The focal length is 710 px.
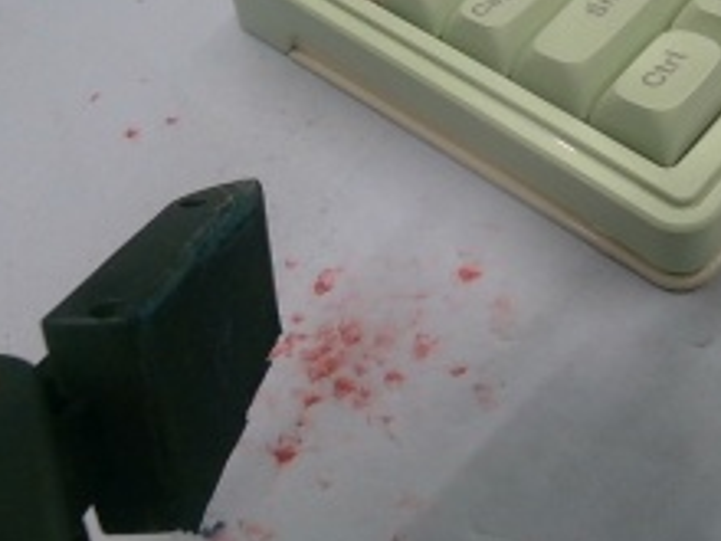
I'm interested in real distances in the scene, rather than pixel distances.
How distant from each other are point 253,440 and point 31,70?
0.509ft

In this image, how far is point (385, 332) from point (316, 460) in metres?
0.028

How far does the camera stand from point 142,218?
188 mm

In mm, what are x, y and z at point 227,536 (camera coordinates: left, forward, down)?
(24, 138, 49)

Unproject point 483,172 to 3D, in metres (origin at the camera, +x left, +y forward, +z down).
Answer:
(-0.027, 0.151, -0.021)

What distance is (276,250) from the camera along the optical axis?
167 millimetres

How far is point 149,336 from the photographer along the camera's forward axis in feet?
0.251

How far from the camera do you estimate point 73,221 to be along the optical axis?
7.75 inches

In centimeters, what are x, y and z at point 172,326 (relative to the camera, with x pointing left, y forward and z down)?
(2.0, 8.1, 0.6)

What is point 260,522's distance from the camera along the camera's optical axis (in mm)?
137

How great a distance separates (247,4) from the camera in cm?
19.3

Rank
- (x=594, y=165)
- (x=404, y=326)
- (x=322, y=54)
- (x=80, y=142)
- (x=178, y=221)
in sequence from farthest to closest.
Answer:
1. (x=80, y=142)
2. (x=322, y=54)
3. (x=404, y=326)
4. (x=594, y=165)
5. (x=178, y=221)

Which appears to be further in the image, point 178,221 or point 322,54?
point 322,54

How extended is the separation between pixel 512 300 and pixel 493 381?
0.68 inches

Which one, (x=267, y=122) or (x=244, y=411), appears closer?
(x=244, y=411)

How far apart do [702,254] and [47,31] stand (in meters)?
0.218

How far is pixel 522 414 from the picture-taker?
126 millimetres

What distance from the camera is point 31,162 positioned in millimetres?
216

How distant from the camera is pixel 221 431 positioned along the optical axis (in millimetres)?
91

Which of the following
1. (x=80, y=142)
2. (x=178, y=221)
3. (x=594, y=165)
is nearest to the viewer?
(x=178, y=221)

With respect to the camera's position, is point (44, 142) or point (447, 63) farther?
point (44, 142)

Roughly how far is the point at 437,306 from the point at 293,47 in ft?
0.289
